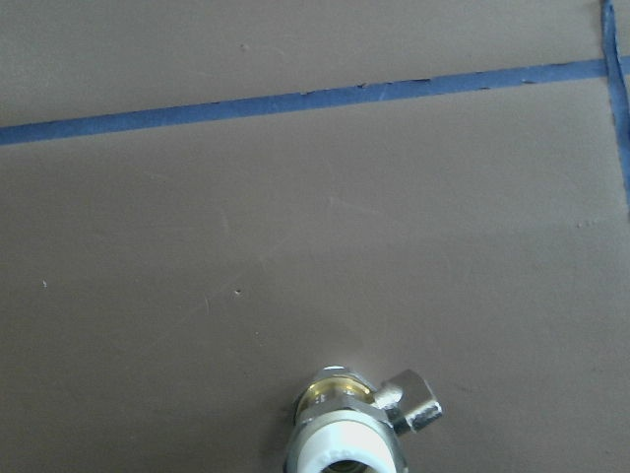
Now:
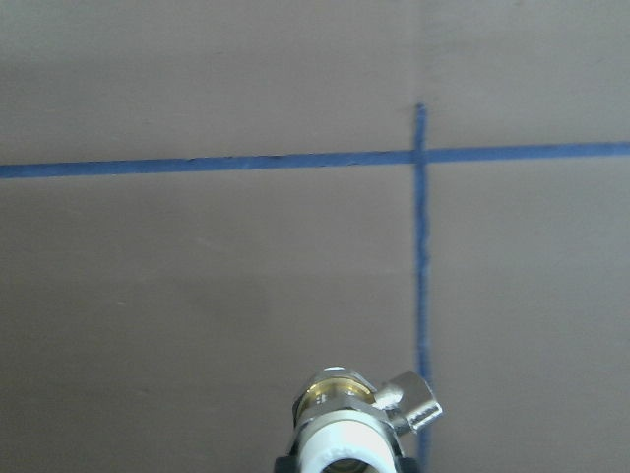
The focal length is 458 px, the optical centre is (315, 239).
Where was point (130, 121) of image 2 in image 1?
[221, 50]
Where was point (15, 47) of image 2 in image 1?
out of view
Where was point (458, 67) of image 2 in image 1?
out of view
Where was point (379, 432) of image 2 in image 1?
moved
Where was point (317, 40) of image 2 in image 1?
out of view
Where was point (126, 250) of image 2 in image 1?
[231, 221]
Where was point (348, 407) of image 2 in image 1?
moved
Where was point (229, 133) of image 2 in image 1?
[356, 55]
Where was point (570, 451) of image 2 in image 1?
out of view
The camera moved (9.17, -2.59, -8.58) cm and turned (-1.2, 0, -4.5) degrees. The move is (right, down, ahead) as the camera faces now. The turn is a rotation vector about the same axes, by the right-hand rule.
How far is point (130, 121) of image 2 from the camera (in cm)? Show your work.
Match in image 1: (221, 50)
Lens distortion: small
Corrected for the turn = (221, 50) rotated by (1.2, 0, 4.5) degrees = (236, 32)
Disparity in x = 236 - 130 = 106 px
Pixels from centre = 236 - 315 = -79 px
Depth = (focal length * move right - pixels from centre * move ahead) / disparity = (458 * 9.17 - (-79) * (-8.58)) / 106 = (4199.86 - 677.82) / 106 = 3522.04 / 106 = 33.2 cm
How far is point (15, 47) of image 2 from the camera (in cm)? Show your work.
Match in image 1: out of view, so can't triangulate
Estimated depth: about 33.5 cm
